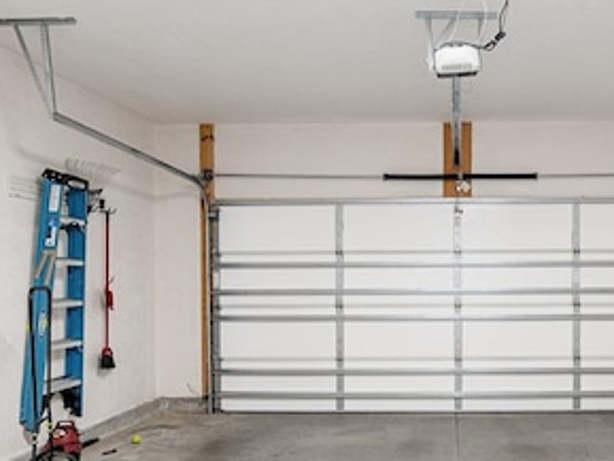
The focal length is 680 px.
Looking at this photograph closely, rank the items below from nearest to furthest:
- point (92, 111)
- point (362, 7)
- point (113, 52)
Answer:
point (362, 7)
point (113, 52)
point (92, 111)

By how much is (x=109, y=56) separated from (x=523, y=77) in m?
2.93

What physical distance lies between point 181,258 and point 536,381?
12.4ft

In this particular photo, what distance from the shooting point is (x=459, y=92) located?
5.44m

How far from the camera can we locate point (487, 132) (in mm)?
6690

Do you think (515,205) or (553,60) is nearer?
(553,60)

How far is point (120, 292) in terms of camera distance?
21.6 ft

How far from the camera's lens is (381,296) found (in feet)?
22.2

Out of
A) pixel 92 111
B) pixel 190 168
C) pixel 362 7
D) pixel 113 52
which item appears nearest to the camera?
pixel 362 7

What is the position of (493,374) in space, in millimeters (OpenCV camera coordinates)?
(1844, 1429, 6480)

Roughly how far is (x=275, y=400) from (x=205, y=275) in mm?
1438

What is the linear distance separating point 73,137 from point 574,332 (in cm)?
470

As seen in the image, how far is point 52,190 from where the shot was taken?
16.7ft

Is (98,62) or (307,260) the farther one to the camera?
(307,260)

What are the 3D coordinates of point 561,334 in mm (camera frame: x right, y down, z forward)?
(2506, 1020, 6361)

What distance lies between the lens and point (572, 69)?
15.7 feet

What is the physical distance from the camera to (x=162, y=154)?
7.39 metres

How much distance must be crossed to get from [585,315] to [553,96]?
2211 millimetres

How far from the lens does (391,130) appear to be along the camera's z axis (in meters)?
6.91

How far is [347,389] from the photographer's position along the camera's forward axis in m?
6.76

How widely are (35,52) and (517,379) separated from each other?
15.8ft

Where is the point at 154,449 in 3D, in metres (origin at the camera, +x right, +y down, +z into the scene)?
(-1.16, 1.73, 5.60)

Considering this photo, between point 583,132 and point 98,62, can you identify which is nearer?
point 98,62
